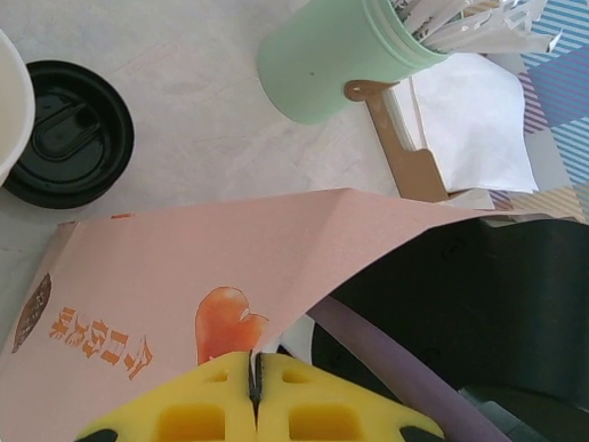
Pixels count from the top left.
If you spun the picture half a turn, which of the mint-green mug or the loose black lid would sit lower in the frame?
the mint-green mug
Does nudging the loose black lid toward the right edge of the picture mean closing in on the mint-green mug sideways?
yes
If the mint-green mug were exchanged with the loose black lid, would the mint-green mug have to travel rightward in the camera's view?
no
